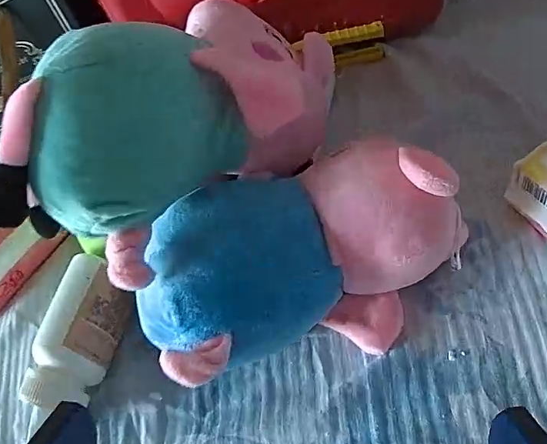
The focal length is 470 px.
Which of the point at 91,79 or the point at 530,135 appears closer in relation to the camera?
the point at 91,79

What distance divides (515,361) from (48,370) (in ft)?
0.891

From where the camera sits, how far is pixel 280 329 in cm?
22.4

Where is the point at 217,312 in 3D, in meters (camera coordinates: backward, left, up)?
(-0.206, 0.025, -0.040)

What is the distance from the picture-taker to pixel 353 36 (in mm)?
369

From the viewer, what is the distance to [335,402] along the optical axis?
242 mm

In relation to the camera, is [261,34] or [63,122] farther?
[261,34]

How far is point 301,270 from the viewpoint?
222 millimetres

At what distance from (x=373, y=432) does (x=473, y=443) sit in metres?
0.054

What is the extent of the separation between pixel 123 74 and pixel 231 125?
60 mm

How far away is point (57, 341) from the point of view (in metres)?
0.258

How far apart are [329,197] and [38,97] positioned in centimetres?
14.5

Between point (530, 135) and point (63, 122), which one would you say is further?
point (530, 135)

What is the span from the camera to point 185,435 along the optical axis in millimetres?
252

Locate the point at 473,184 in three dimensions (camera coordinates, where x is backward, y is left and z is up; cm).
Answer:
(-30.0, -13.5, 2.8)

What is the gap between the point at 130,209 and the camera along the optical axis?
202 millimetres

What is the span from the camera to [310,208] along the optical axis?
235mm

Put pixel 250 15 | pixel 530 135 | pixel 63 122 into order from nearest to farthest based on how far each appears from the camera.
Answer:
pixel 63 122, pixel 250 15, pixel 530 135

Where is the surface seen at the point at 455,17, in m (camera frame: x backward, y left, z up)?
(-0.422, -0.181, 0.211)

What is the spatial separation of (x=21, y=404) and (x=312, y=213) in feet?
0.836

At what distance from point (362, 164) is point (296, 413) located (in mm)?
138

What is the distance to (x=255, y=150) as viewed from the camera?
24.1 cm

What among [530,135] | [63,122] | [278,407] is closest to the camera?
[63,122]
